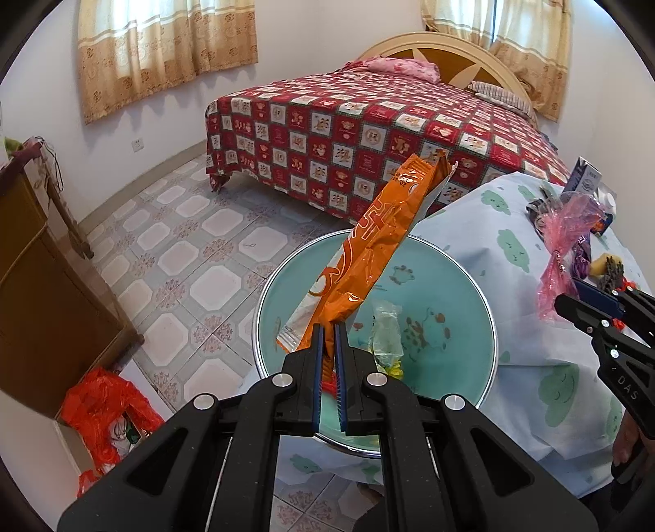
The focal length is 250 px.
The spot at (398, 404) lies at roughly 0.064 m from the camera.
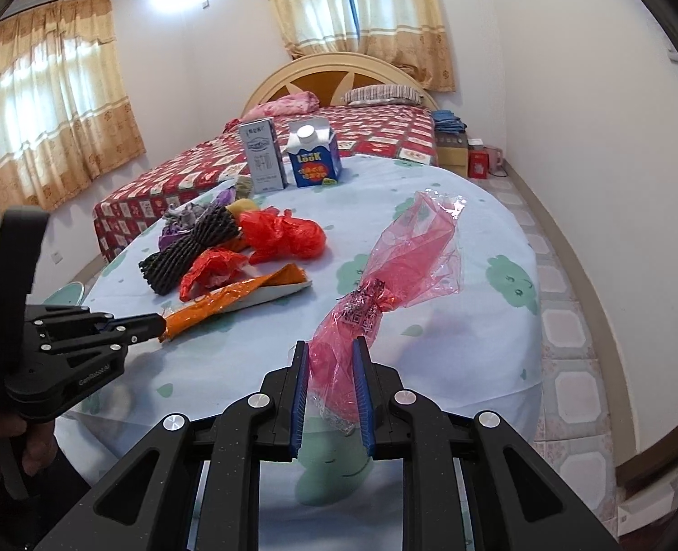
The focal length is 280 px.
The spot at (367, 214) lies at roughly 0.340 m from the camera.
